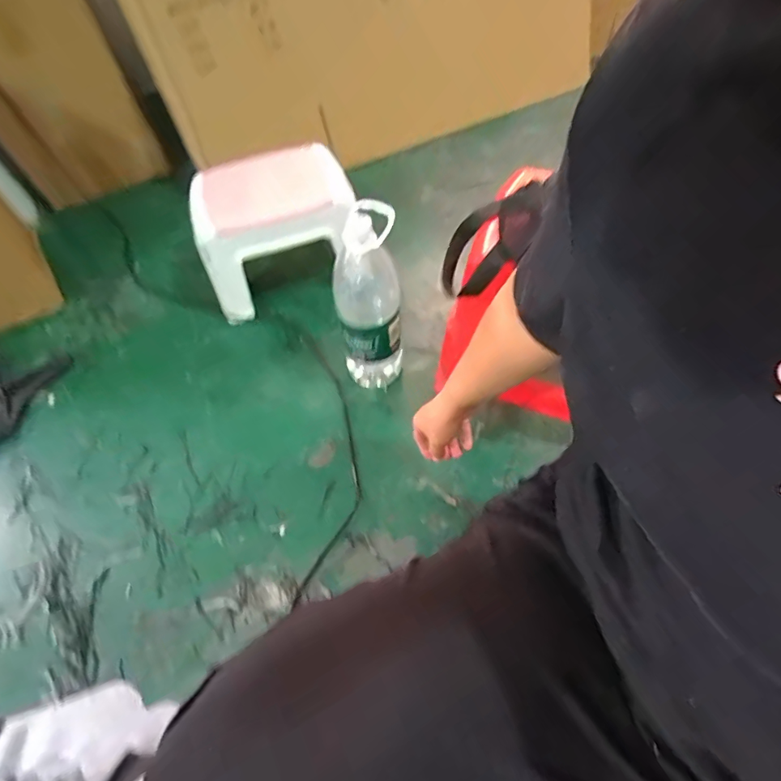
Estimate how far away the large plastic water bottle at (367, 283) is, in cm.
74.5
